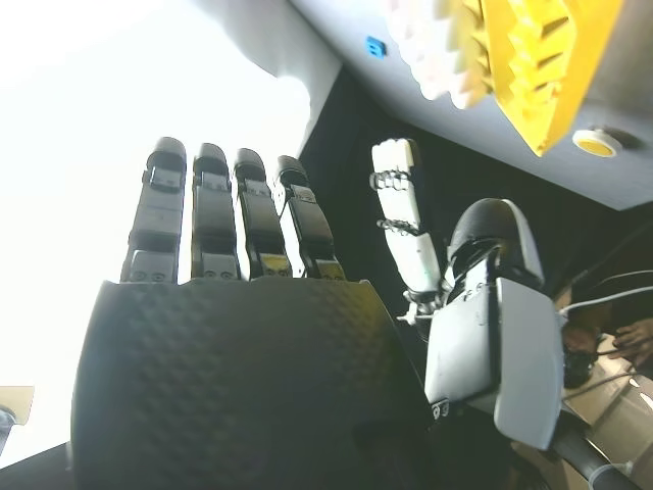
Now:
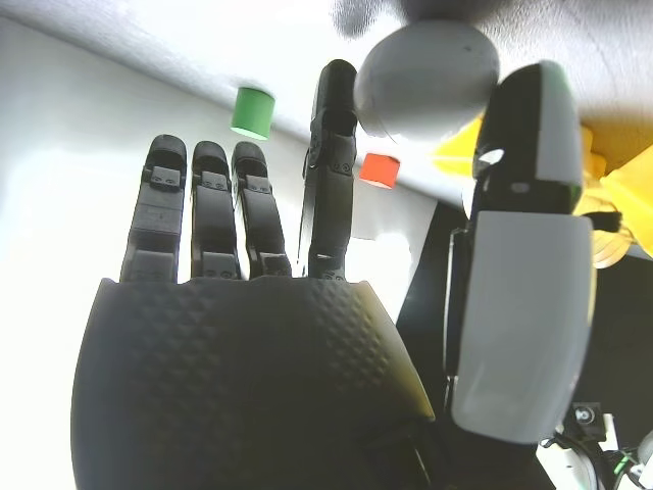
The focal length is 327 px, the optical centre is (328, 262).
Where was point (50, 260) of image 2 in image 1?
out of view
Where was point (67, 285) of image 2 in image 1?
out of view
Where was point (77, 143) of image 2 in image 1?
out of view
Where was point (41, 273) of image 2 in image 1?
out of view
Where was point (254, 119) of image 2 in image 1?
out of view
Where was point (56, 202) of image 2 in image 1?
out of view
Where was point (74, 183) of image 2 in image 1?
out of view
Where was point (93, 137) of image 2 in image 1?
out of view
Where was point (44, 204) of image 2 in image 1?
out of view
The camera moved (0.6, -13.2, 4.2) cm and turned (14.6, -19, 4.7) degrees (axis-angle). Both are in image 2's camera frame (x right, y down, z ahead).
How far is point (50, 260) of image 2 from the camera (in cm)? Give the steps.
In image 1: out of view, so can't triangulate
Depth ≈ 32.8 cm
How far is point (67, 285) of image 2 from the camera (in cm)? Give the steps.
In image 1: out of view, so can't triangulate
Depth ≈ 34.2 cm
